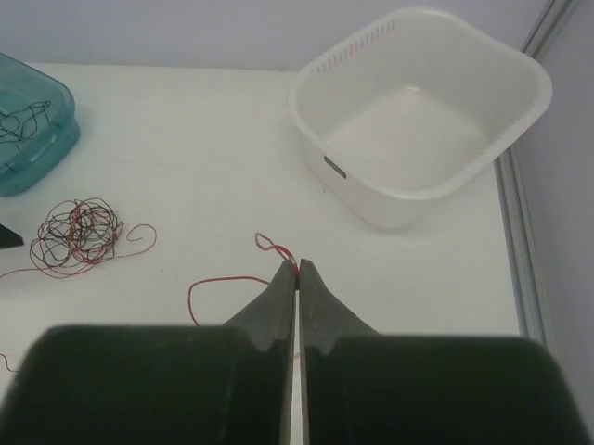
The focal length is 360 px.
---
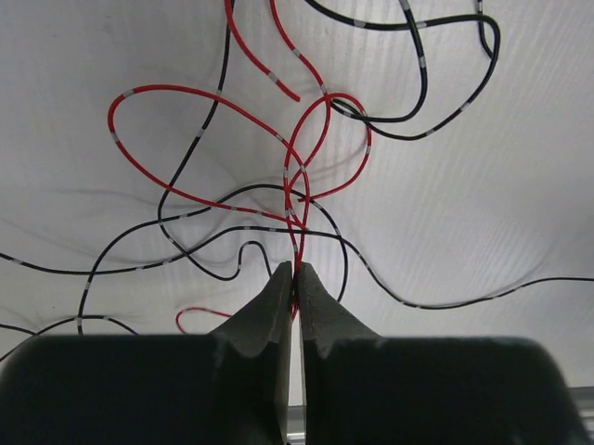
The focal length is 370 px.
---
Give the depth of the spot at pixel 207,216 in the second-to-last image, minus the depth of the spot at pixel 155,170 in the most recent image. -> 18.8 in.
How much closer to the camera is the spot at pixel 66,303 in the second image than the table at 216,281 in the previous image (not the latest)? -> 15.0 in.
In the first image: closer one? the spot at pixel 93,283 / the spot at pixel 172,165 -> The spot at pixel 93,283.
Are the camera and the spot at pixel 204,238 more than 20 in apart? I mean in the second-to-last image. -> Yes.
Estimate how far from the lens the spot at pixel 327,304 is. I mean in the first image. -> 3.7 in.
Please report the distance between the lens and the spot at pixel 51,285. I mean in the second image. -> 7.0 in.
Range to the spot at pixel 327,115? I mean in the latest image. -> 5.1 in.
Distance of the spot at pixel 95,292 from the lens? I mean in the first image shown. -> 22.1 in.
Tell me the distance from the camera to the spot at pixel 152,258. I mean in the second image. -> 6.7 in.
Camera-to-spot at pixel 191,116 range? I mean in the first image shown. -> 28.5 in.
